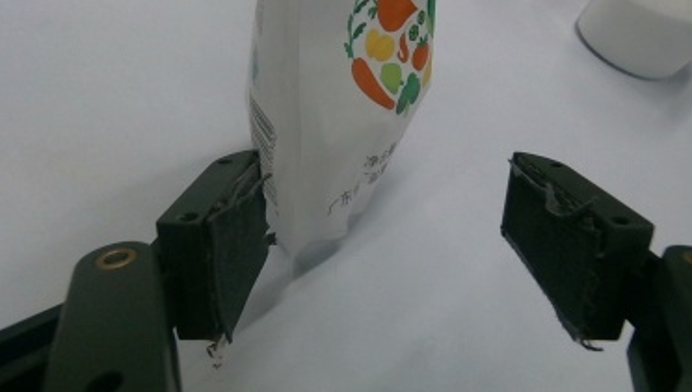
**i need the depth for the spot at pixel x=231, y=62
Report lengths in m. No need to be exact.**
0.19

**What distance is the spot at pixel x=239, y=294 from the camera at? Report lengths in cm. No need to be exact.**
9

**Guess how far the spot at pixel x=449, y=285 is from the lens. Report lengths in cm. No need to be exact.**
15

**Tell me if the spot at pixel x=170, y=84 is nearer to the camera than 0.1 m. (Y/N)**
N.

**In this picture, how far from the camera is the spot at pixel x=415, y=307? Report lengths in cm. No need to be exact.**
14

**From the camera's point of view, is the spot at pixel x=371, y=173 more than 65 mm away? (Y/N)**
Y.

